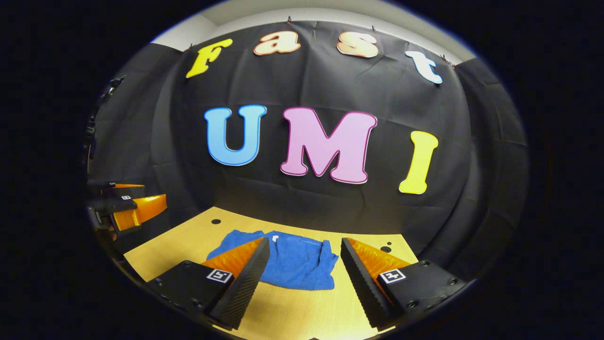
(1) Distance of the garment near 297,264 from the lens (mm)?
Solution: 440 millimetres.
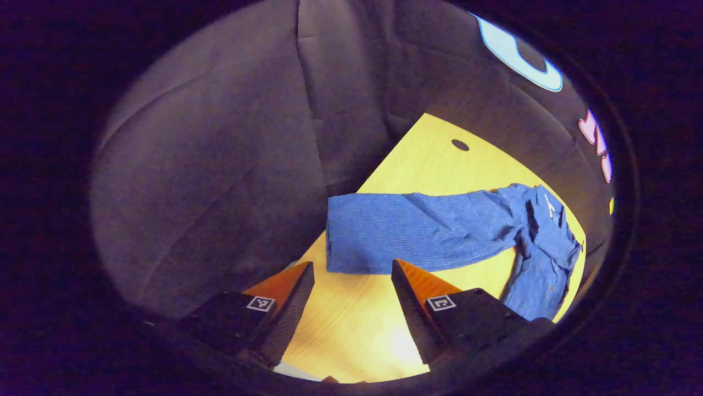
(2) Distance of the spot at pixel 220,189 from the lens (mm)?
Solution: 331 millimetres.
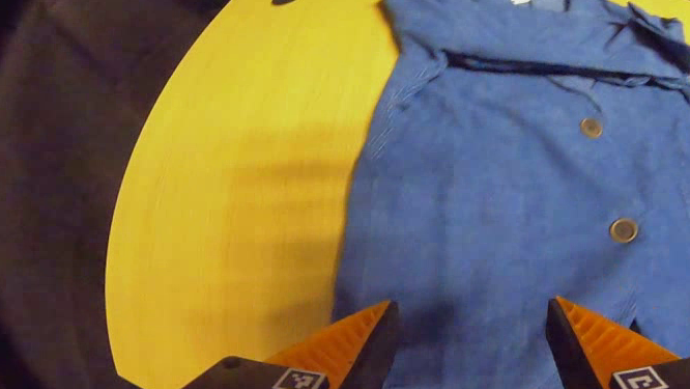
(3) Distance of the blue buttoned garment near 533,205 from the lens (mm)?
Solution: 232 millimetres.
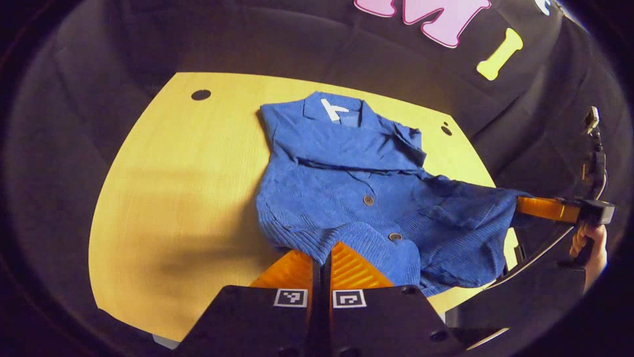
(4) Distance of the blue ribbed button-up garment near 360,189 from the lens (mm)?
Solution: 380 millimetres.
